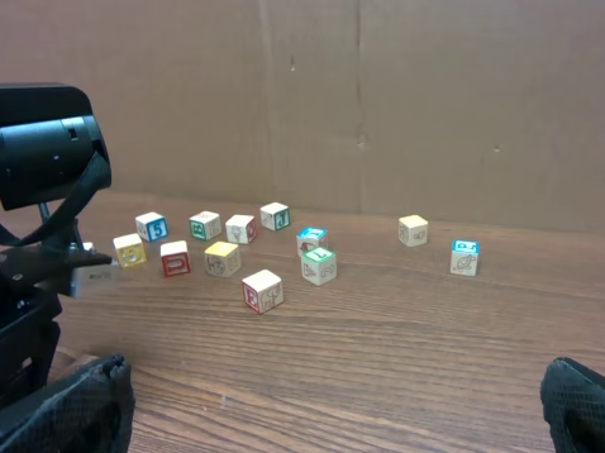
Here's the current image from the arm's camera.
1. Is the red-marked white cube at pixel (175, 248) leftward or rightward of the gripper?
left
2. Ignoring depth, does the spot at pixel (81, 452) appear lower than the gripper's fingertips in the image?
yes
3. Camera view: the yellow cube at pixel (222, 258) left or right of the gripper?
left
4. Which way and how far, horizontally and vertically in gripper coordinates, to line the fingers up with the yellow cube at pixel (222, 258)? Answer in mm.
148 left / 162 down
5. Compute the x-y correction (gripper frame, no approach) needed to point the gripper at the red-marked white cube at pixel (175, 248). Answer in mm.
208 left / 157 down
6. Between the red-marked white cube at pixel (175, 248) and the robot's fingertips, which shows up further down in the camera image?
the robot's fingertips
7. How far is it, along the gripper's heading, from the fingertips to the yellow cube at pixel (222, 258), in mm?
346
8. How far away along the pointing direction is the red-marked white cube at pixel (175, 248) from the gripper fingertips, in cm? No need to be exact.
36
